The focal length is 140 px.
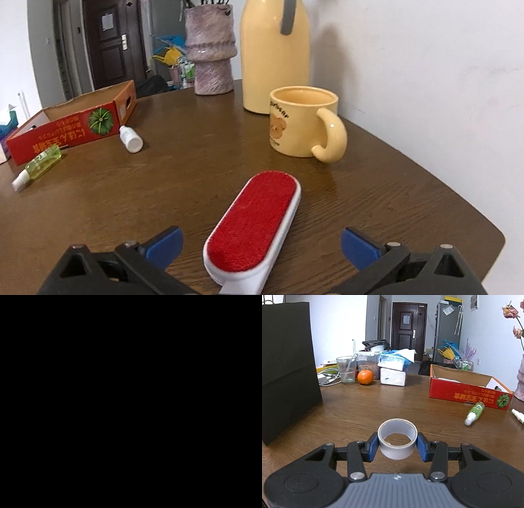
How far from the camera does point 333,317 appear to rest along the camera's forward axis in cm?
244.9

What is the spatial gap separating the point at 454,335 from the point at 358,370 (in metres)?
2.890

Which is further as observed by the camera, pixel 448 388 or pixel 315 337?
pixel 315 337

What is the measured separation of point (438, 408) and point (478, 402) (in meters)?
0.140

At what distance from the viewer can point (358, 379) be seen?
21.40 inches

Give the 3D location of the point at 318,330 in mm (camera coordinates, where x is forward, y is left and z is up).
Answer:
(2628, 1793, 1688)

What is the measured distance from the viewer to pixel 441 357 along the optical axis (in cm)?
283.7

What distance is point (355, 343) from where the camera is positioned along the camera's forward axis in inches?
104.08

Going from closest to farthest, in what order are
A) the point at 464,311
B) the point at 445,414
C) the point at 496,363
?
the point at 445,414 < the point at 496,363 < the point at 464,311

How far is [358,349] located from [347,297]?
4.130 ft

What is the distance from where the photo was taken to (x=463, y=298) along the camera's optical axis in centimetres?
214.4

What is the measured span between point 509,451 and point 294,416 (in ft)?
1.860

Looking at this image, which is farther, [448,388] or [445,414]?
[448,388]

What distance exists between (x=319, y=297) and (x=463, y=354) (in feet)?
11.615

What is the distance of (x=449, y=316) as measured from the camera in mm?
2453

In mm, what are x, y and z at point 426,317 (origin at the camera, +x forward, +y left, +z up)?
(4020, -1124, 2889)

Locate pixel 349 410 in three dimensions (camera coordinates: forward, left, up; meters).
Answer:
(0.378, 0.124, -0.026)

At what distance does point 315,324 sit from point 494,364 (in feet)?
11.930

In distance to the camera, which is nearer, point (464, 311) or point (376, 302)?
point (464, 311)

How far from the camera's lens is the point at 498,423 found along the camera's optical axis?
329mm

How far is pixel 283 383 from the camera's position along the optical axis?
0.266 metres

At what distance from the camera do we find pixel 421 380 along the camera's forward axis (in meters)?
0.630

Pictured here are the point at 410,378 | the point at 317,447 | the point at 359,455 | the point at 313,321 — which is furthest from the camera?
the point at 313,321
